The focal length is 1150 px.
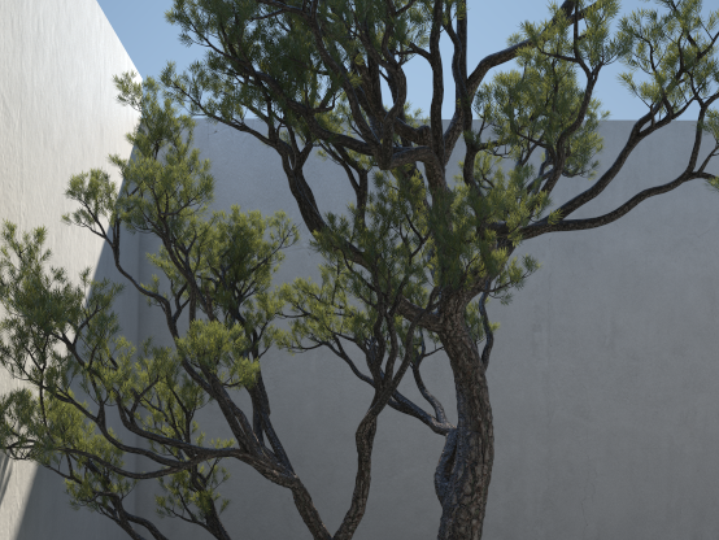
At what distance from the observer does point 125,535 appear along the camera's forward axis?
659 cm

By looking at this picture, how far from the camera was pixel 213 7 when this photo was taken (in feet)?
11.2

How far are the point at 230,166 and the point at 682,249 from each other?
9.24 ft

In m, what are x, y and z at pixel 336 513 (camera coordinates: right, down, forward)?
(-0.14, 1.50, 7.00)

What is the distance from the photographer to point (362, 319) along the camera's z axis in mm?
3766

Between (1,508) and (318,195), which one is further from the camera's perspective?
(318,195)

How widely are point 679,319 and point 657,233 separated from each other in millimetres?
548

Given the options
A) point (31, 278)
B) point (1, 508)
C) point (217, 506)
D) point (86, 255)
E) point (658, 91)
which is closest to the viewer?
point (31, 278)

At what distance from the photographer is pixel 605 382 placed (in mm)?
7134

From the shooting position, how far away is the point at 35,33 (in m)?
4.64

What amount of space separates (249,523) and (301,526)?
1.06ft

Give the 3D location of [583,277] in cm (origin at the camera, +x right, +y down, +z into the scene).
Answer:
(137, 5, 720)

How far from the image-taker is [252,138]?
724 cm

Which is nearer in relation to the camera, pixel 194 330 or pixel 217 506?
pixel 194 330

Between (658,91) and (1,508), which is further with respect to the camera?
(1,508)

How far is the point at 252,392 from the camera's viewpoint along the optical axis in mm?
4401

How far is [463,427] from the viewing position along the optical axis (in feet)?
13.8

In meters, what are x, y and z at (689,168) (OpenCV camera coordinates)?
(0.93, -0.28, 3.40)

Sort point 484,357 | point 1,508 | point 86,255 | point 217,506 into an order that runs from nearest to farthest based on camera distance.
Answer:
point 1,508 → point 484,357 → point 86,255 → point 217,506

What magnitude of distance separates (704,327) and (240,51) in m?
4.48

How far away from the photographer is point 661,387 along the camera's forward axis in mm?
7141

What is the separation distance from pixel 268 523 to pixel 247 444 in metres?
3.31

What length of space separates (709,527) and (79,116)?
14.6 ft
